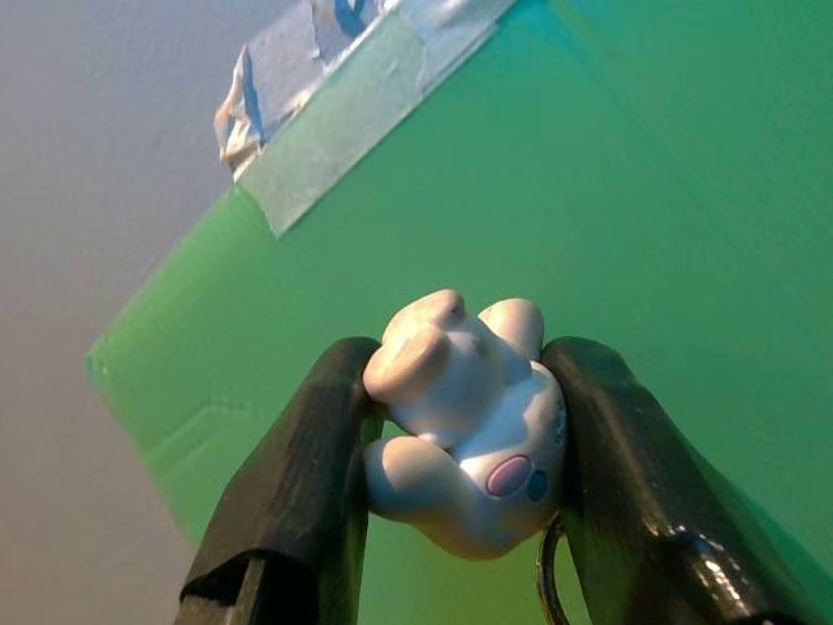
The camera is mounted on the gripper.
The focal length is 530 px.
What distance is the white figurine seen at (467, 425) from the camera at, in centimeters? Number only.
7.7
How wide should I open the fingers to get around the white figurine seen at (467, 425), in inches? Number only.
1.0
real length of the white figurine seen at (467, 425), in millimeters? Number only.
36
